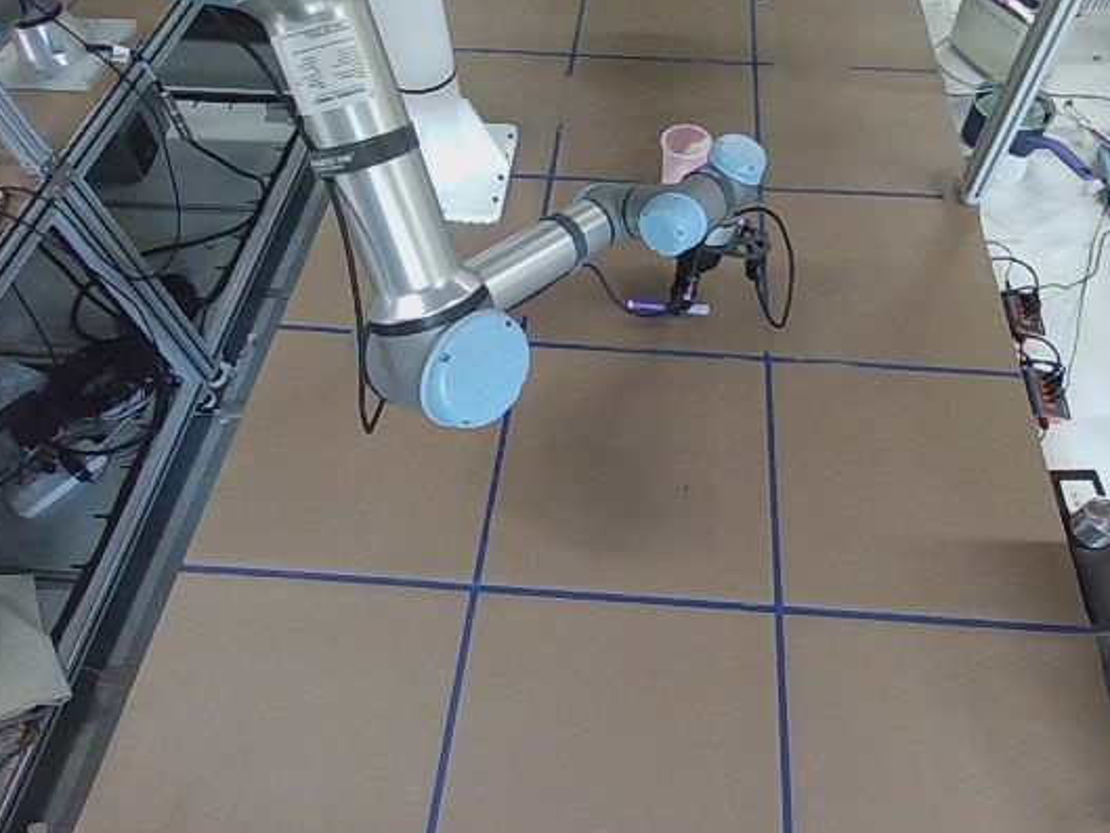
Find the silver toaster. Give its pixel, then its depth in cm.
(999, 3), 174.1 cm
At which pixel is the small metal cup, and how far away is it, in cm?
(1098, 523), 108.8 cm
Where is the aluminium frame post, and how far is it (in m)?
(1052, 36), 1.154 m
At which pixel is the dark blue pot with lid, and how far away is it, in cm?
(1031, 137), 162.9 cm
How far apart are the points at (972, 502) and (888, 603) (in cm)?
20.6
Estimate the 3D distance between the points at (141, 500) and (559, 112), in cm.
138.0
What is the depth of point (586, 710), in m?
0.936
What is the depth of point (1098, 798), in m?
0.884
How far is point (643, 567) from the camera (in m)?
1.039
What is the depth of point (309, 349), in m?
1.245
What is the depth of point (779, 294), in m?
1.317
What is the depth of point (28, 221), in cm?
149.0
